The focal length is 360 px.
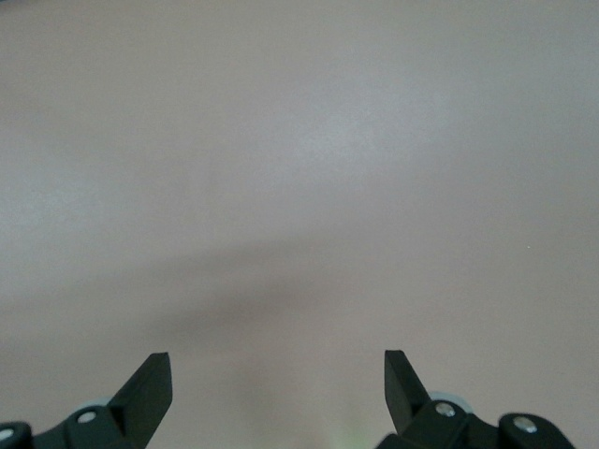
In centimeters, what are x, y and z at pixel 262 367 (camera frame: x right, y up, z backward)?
(-7.4, -26.4, -67.5)

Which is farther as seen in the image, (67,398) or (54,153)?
(67,398)

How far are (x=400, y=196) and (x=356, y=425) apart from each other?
0.440 metres

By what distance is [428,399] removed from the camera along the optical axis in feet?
0.384

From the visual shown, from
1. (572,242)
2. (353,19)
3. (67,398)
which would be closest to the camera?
(353,19)

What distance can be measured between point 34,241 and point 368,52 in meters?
0.680

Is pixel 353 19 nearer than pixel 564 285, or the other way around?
pixel 353 19

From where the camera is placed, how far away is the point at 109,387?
68.1 cm

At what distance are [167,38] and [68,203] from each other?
0.337 meters

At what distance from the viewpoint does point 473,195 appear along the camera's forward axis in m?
0.632

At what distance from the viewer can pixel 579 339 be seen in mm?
660

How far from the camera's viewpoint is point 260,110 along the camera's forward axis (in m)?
0.620

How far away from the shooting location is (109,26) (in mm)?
607

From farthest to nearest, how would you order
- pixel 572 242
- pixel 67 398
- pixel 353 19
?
1. pixel 67 398
2. pixel 572 242
3. pixel 353 19

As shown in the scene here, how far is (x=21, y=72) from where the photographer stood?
2.027 ft

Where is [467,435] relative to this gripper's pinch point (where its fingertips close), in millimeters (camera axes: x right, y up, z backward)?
(56, 2, 66)

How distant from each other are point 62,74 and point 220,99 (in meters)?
0.277

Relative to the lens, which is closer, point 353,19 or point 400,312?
point 353,19

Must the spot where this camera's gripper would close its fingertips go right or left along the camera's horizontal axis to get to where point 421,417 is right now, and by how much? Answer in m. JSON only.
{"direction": "right", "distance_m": 0.046}

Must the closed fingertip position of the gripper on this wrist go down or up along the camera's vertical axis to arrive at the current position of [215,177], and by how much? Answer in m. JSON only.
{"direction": "up", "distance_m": 0.145}

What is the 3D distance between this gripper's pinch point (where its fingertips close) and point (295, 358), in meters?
0.542

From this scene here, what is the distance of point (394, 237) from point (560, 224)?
0.295 meters

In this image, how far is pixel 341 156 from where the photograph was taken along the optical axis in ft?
2.060

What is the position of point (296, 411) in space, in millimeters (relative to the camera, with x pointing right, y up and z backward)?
(-11, -352, -685)

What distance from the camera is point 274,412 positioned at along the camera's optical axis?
0.686 meters

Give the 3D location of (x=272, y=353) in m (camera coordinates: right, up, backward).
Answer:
(-0.054, -0.236, -0.671)

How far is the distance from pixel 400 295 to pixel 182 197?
427 millimetres
